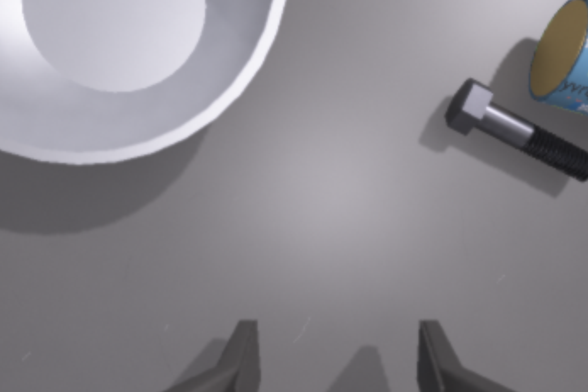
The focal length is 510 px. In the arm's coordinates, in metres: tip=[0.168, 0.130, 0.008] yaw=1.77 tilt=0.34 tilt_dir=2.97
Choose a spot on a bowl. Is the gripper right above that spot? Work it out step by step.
Bowl: pixel (82, 14)
Spot straight below the gripper: (331, 336)
Error right in the image ≈ -0.079 m
Error up in the image ≈ 0.105 m
Image right, in the arm's axes = (cos(yaw), sin(yaw)) = (cos(1.77), sin(1.77)) = (-0.198, 0.980)
Image up, in the arm's axes = (-sin(yaw), cos(yaw)) = (-0.980, -0.198)
Move = error right × image right + error up × image up = -0.079 × (-0.198, 0.980) + 0.105 × (-0.980, -0.198) = (-0.087, -0.098) m
Goal = tip + move = (0.168, 0.130) + (-0.087, -0.098) = (0.081, 0.032) m
Distance to move = √((-0.087)² + (-0.098)²) = 0.131 m
Lined up (within 0.02 m)? 0.131 ≥ 0.02, so no
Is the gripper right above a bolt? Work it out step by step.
Bolt: pixel (515, 131)
Spot straight below the gripper: (331, 336)
Error right in the image ≈ 0.059 m
Error up in the image ≈ 0.068 m
Image right, in the arm's axes = (cos(yaw), sin(yaw)) = (cos(1.77), sin(1.77)) = (-0.198, 0.980)
Image up, in the arm's axes = (-sin(yaw), cos(yaw)) = (-0.980, -0.198)
Move = error right × image right + error up × image up = 0.059 × (-0.198, 0.980) + 0.068 × (-0.980, -0.198) = (-0.078, 0.044) m
Goal = tip + move = (0.168, 0.130) + (-0.078, 0.044) = (0.090, 0.174) m
Distance to move = √((-0.078)² + 0.044²) = 0.090 m
Lined up (within 0.02 m)? 0.090 ≥ 0.02, so no
